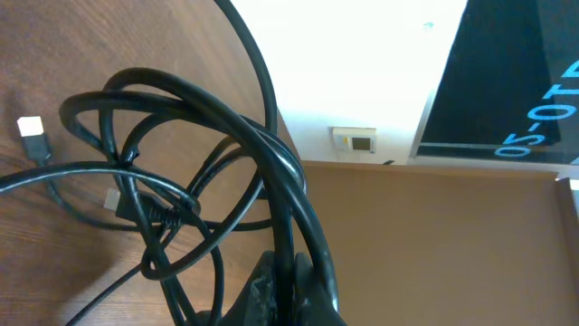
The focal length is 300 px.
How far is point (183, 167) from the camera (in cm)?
42.2
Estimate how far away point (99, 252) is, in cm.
29.9
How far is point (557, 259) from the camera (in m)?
0.746
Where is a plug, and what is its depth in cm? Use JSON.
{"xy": [34, 139], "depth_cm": 23.2}
